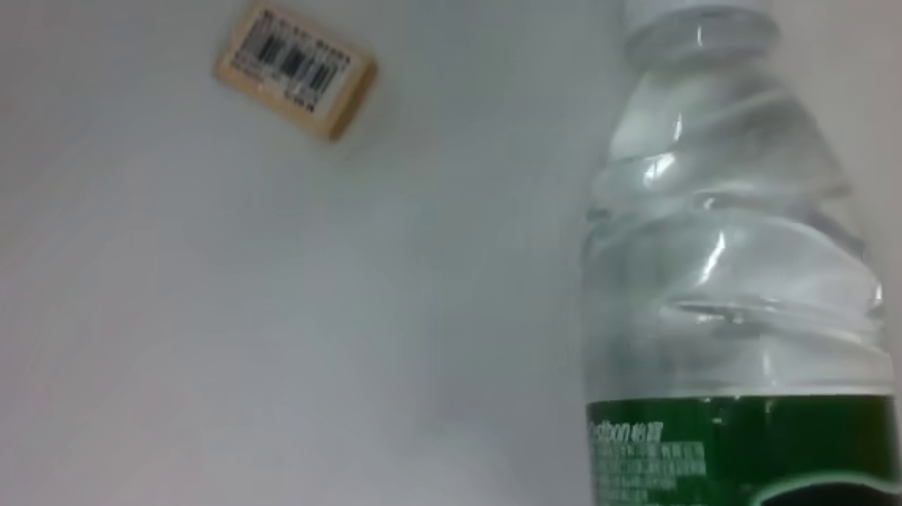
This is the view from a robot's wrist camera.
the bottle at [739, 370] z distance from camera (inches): 6.5
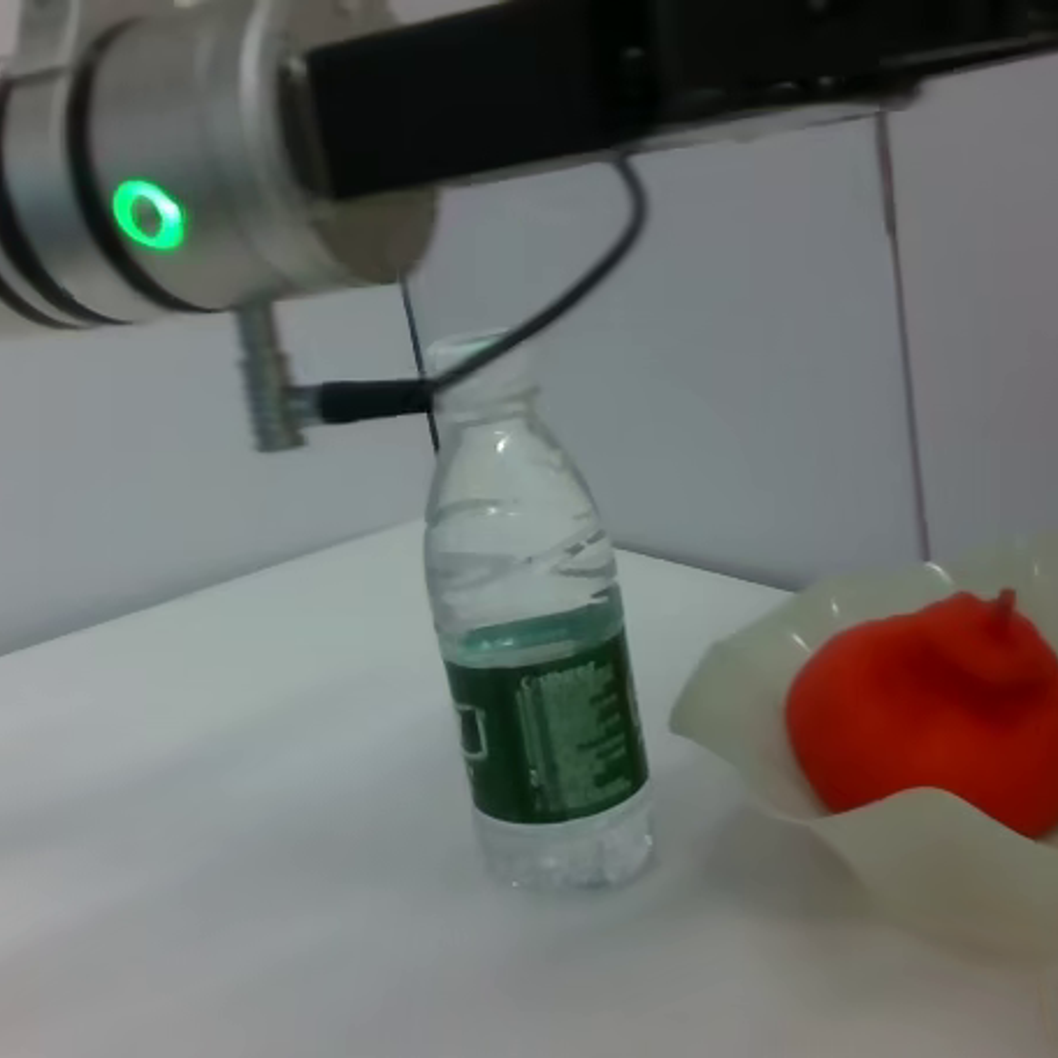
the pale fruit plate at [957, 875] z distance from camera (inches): 14.1
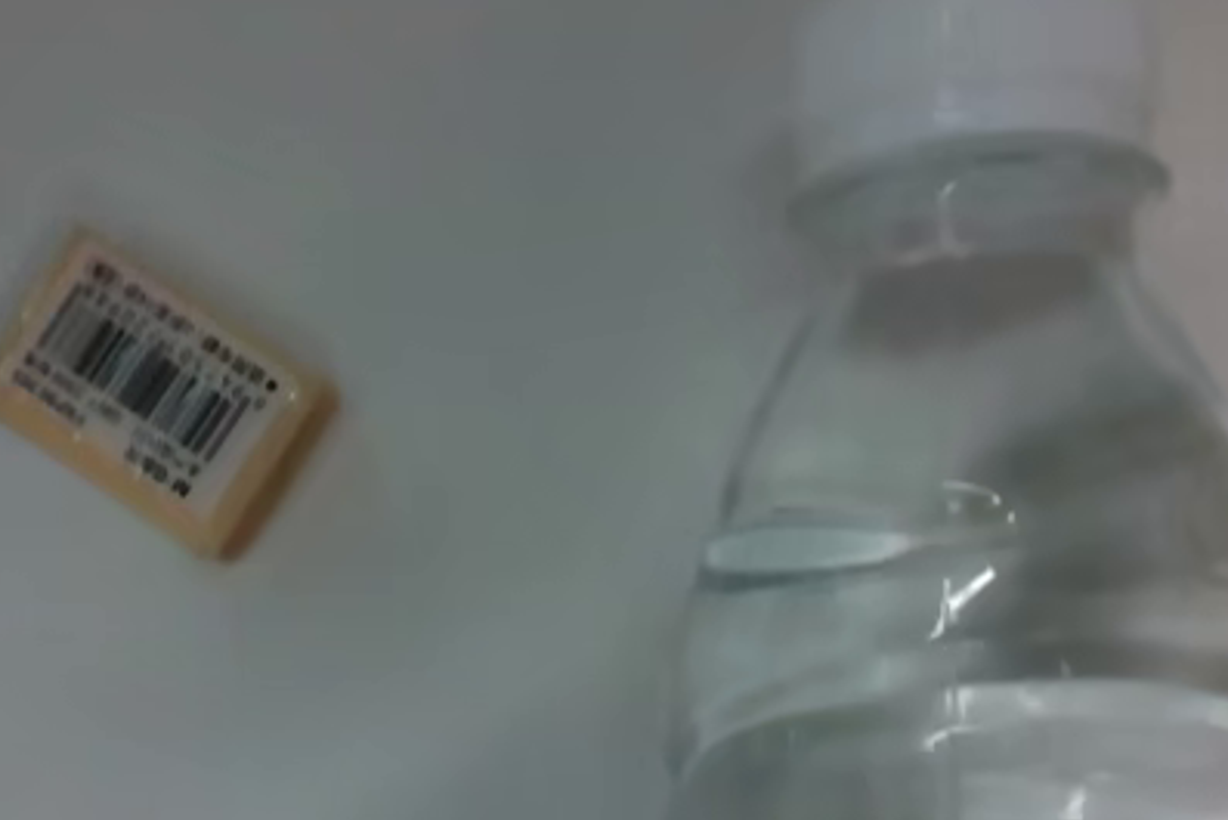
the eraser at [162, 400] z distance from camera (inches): 7.7
